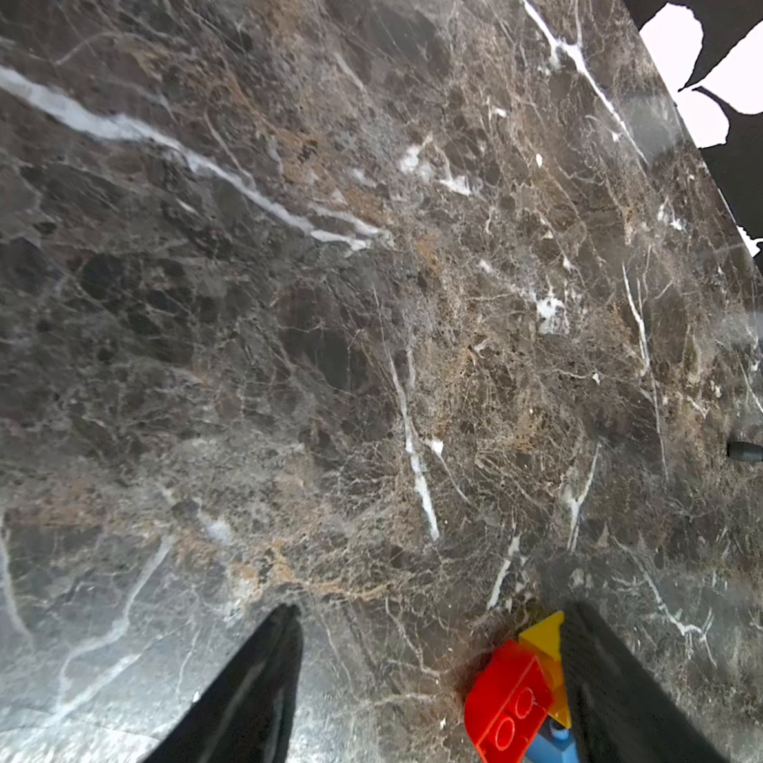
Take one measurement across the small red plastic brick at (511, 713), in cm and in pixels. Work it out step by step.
True size ≈ 4.0 cm
Endpoints: (471, 689), (538, 730)
Apparent size = √((538 − 471)² + (730 − 689)²) = 79 px
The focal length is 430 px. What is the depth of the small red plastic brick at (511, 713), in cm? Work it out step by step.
Depth = focal length × true size / apparent size = 430 × 4.0 / 79 = 21.8 cm
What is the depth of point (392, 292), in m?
0.198
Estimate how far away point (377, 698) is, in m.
0.189
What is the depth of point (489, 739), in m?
0.202
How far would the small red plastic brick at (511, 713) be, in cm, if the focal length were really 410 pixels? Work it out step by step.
Depth = focal length × true size / apparent size = 410 × 4.0 / 79 = 20.8 cm
